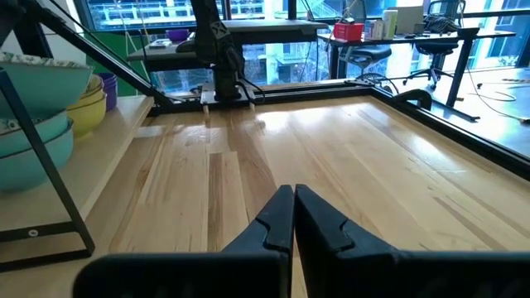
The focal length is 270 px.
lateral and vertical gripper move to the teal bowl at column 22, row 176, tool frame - 249 millimetres left, 58 millimetres down
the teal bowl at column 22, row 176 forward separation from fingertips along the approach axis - 136 millimetres
